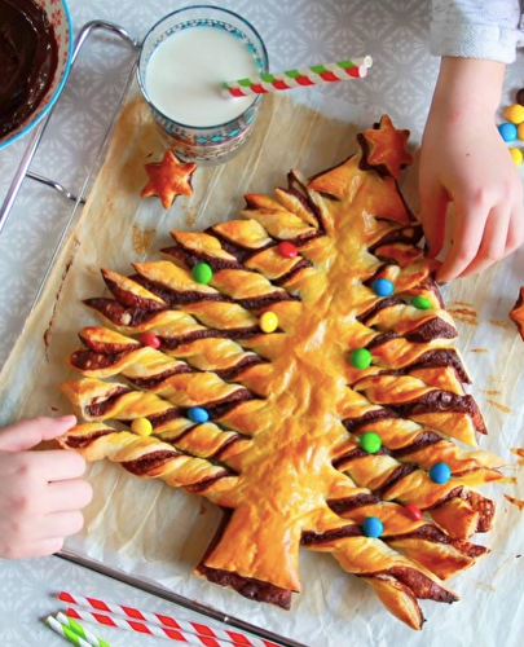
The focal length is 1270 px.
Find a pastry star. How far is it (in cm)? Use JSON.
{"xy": [387, 148], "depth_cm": 82.1}
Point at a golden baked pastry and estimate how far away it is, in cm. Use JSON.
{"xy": [298, 390], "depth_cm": 81.2}
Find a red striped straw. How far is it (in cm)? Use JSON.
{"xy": [299, 78], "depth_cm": 77.1}
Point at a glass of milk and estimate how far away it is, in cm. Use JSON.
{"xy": [199, 80], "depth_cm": 80.5}
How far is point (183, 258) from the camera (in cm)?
82.6
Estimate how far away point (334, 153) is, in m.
0.854
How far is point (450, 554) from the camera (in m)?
0.799
